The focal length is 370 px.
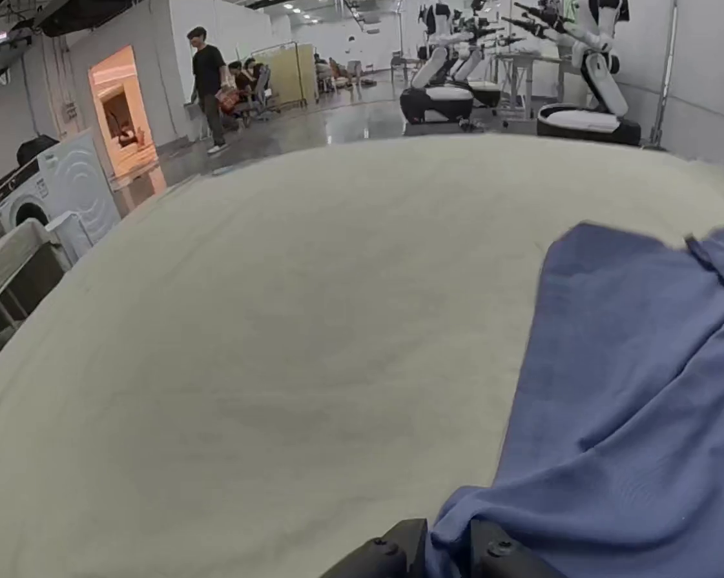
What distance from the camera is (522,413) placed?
0.19 meters

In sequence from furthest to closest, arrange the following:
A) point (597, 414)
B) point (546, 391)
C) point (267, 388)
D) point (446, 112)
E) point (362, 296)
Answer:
point (446, 112), point (362, 296), point (267, 388), point (546, 391), point (597, 414)

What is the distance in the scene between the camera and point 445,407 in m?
0.22

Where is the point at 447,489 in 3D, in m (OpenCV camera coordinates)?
(0.042, 0.106, 0.170)

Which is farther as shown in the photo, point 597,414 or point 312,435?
point 312,435

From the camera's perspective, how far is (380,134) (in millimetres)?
3532

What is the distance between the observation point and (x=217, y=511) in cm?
18.5

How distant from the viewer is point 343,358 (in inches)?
10.64

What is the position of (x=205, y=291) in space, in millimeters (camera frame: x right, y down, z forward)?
(-180, -4, 406)

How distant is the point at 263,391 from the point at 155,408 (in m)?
0.10

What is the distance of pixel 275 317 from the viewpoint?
0.33 metres

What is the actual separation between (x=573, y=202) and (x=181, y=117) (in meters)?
7.22

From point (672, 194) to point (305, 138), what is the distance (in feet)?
13.22

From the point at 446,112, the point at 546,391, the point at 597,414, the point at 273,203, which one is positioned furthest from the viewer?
the point at 446,112

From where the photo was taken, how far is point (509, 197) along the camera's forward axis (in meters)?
0.49

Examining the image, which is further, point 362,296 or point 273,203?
point 273,203

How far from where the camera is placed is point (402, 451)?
19.6 centimetres

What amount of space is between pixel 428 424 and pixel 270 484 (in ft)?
0.34

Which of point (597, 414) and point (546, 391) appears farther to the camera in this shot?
point (546, 391)

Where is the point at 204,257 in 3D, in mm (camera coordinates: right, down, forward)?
(-218, -51, 490)

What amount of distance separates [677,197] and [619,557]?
2.159ft

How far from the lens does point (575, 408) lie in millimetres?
167

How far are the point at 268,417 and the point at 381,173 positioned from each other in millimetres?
515
